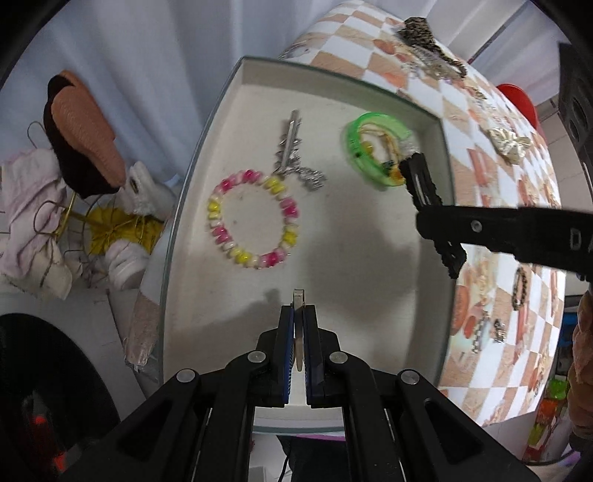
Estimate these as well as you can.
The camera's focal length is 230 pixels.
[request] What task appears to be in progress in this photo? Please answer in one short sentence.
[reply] Small accessories appear to be being sorted or moved with grippers to or from a tray.
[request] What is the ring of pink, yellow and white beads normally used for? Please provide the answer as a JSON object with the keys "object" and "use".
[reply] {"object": "beaded bracelet", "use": "worn around the wrist as jewellery"}
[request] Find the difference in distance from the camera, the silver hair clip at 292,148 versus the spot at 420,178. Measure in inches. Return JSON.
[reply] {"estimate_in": 2.3}
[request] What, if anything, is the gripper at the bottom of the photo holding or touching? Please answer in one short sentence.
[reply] It is holding a thin, silver-coloured metallic item between its jaws.
